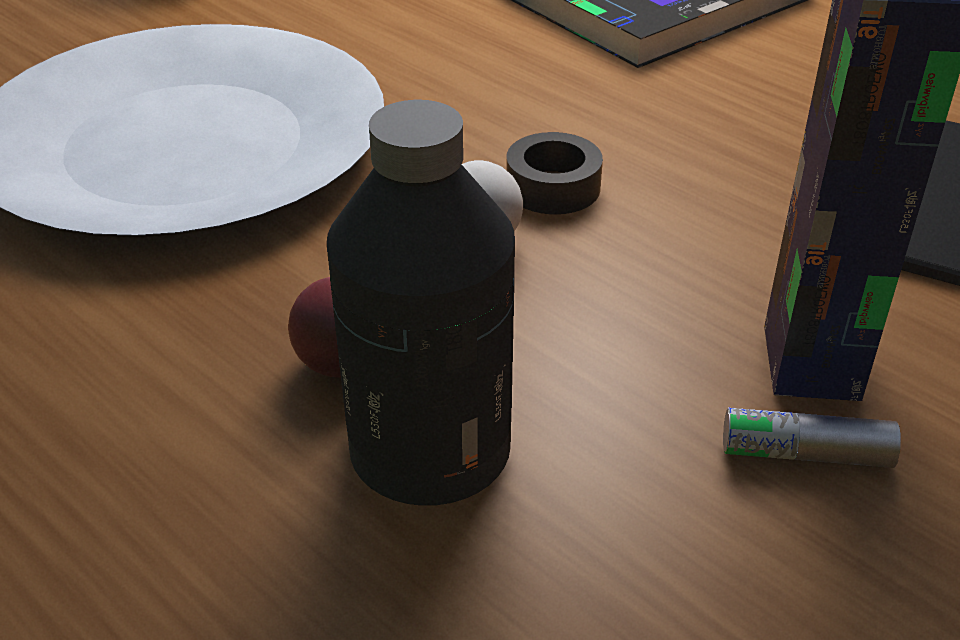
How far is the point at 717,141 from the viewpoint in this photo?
0.631m

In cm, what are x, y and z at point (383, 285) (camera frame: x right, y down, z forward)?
(-3.1, -1.1, 36.4)

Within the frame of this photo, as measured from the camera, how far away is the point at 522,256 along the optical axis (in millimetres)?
549

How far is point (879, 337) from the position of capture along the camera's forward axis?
0.447m

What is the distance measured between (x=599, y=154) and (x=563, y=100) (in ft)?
0.309

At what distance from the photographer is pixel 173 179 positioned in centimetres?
59.5

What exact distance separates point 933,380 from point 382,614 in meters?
0.256

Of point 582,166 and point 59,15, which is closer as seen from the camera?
point 582,166

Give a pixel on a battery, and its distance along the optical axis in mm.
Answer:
(812,437), 433 mm

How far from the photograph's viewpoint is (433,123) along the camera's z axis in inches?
14.10

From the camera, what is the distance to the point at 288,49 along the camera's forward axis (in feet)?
2.242

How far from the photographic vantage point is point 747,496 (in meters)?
0.431

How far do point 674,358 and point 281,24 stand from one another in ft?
1.300

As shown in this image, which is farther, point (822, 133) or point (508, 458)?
point (508, 458)

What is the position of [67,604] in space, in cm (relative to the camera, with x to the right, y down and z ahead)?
(-14.4, 9.9, 39.4)

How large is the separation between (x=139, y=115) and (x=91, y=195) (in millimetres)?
84

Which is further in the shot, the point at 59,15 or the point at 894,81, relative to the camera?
the point at 59,15

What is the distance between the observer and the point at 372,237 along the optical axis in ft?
1.196
